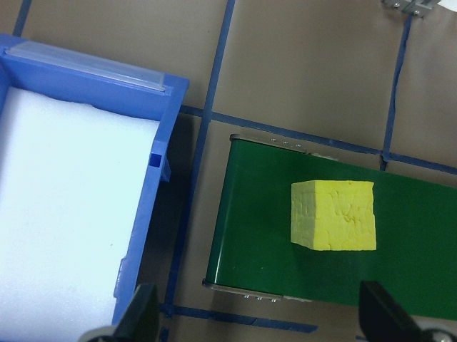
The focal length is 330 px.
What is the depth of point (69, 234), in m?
0.359
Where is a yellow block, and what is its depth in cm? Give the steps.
Position in the image: (333, 216)
Opposite edges: (290, 215), (374, 215)
Size in the image = 374 - 290 = 84 px
Actual size ≈ 8.1 cm
Depth = focal length * actual size / size in the image = 330 * 8.1 / 84 = 31.8 cm
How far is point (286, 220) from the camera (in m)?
0.351
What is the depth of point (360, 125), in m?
0.447
